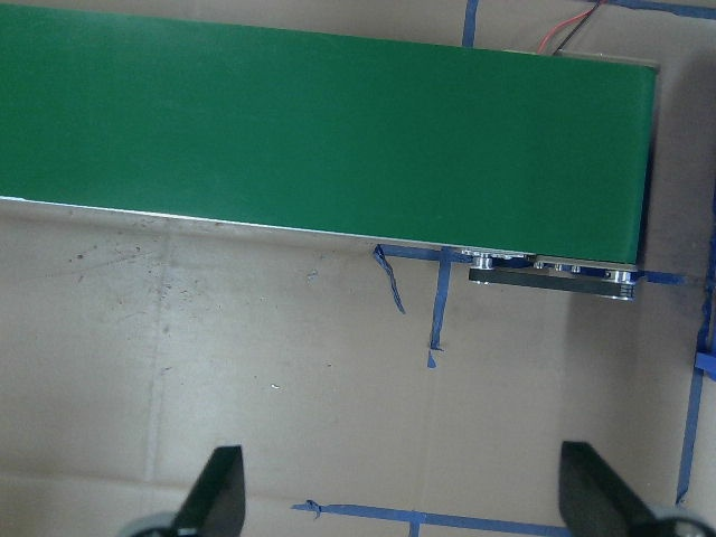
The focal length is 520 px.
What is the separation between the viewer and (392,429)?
473 millimetres

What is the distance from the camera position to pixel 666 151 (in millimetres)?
463

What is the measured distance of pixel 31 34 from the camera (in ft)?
1.30

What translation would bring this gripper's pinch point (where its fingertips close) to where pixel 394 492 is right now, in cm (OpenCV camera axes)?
(1.6, 14.9, 31.5)

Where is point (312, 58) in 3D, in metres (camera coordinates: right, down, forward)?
(-0.040, -0.157, 0.394)

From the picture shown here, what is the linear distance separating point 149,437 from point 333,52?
0.38 meters

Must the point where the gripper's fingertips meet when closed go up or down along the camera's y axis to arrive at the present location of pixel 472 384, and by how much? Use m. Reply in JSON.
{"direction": "down", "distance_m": 0.049}

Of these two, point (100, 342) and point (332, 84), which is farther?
point (100, 342)

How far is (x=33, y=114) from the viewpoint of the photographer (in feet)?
1.31

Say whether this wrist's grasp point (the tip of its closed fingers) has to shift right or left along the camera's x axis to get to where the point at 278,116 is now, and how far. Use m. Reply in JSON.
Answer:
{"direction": "left", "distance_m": 0.077}

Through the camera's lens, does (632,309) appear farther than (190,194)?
Yes

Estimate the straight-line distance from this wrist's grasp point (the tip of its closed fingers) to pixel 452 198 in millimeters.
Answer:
266

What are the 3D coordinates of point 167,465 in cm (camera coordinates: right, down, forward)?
(-18.3, 18.6, 47.8)

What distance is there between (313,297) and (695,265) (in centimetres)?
34.6

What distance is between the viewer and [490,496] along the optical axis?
0.47m

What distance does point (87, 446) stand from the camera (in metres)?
0.48

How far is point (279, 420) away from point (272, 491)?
0.07 m

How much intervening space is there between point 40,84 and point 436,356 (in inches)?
15.52

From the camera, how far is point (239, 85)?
39.6 cm

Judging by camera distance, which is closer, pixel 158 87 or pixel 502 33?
pixel 158 87

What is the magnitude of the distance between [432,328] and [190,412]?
23.5 cm

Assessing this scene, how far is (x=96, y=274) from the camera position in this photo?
0.47 m

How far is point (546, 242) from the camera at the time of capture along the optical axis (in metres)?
0.39

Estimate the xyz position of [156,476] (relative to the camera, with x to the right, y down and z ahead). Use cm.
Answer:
(-19.3, 19.6, 47.8)

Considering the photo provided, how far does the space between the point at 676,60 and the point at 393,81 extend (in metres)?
0.27
